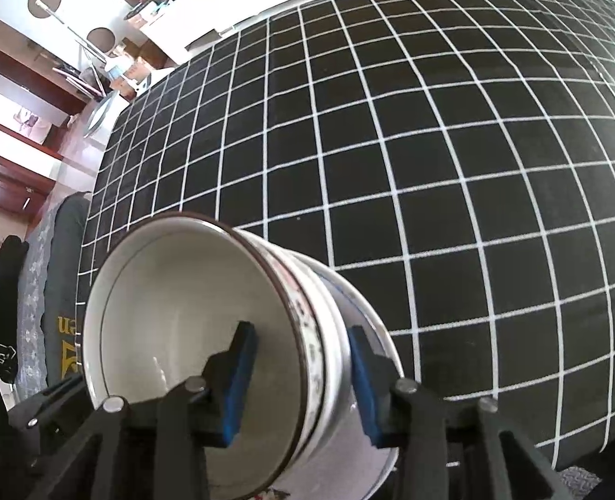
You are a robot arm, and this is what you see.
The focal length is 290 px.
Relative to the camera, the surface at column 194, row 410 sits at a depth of 2.6 inches.
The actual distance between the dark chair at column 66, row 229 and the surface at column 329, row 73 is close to 26.4 inches.
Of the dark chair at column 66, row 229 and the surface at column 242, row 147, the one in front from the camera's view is the surface at column 242, row 147.
